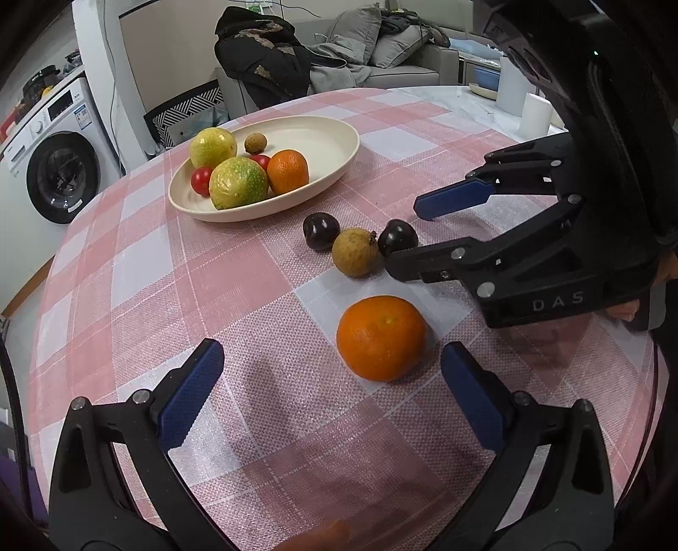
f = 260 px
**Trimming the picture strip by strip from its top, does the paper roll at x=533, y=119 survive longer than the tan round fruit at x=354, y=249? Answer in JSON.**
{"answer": "no"}

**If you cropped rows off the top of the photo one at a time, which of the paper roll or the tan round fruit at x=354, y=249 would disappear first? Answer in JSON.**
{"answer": "the paper roll"}

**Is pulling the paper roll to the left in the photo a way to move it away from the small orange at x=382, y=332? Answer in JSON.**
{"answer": "no"}

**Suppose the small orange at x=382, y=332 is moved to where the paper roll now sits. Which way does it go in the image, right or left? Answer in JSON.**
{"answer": "right"}

